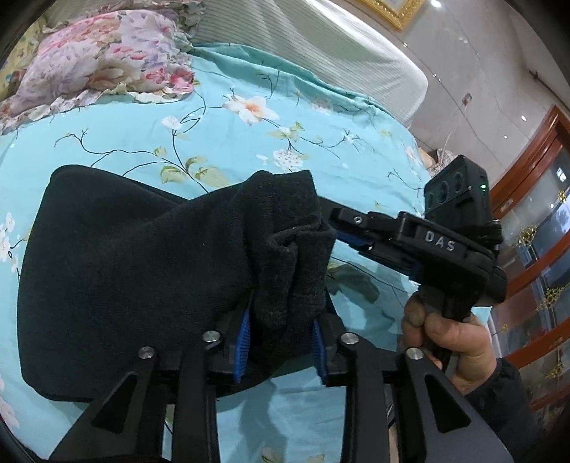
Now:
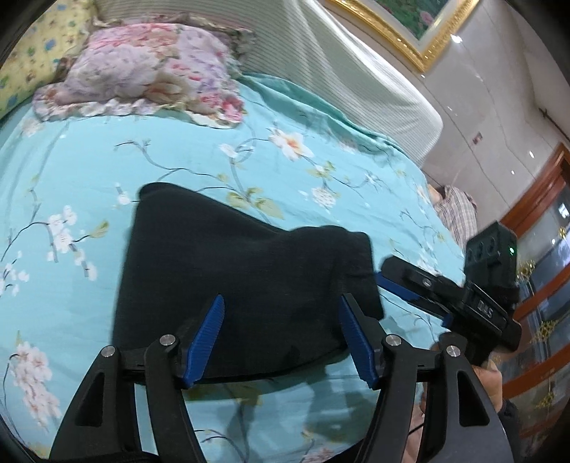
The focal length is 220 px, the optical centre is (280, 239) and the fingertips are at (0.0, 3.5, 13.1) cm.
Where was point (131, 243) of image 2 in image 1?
[31, 236]
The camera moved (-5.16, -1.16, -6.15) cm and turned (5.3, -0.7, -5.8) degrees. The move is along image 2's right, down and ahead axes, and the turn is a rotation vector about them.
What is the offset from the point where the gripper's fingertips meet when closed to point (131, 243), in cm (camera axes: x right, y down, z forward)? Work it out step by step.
In image 1: (31, 236)
Lens distortion: too large to triangulate
Depth by eye ≈ 13.2 cm
Right of the camera ≈ -10.6 cm
Down from the camera ≈ 0.3 cm
Offset = (right, down, depth) − fingertips = (-10.6, 0.3, 13.2) − (0.0, 3.5, 13.1) = (-10.6, -3.2, 0.1) cm
Between the fingers? no
